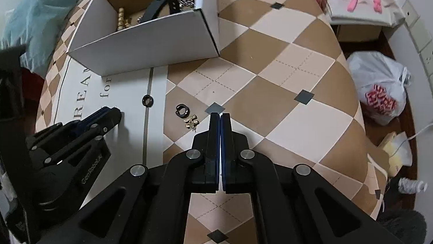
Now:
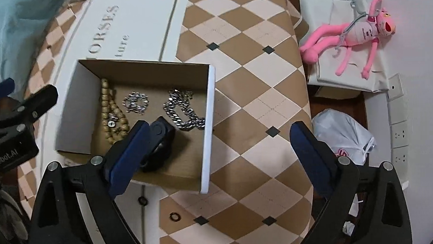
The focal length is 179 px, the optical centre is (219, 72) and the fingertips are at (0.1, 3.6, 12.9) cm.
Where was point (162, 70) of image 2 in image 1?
out of view
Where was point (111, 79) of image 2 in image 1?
[126, 9]
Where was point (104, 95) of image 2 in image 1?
[120, 17]
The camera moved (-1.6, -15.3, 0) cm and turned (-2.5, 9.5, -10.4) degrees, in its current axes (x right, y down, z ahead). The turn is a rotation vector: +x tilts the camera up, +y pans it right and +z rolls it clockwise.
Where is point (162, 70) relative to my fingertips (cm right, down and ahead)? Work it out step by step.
Match in image 1: out of view, so can't triangulate
Depth by eye: about 18.1 cm
Right of the camera: about -6.0 cm
Down from the camera: about -0.3 cm
Offset = (right, down, depth) - fingertips = (-6.0, -0.3, 18.1) - (0.1, 3.6, 12.9) = (-6.1, -3.9, 5.2) cm
Between the fingers? no
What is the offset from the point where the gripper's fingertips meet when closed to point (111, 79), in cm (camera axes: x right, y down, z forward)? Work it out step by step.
Match in image 1: (126, 9)
Lens distortion: too large to triangulate
Depth by eye: about 21.5 cm
Right of the camera: about -15.0 cm
Down from the camera: about 0.9 cm
Offset = (right, down, depth) - fingertips = (-15.0, 0.9, 21.5) - (0.1, 3.6, 12.9) = (-15.1, -2.7, 8.6) cm
Between the fingers? no
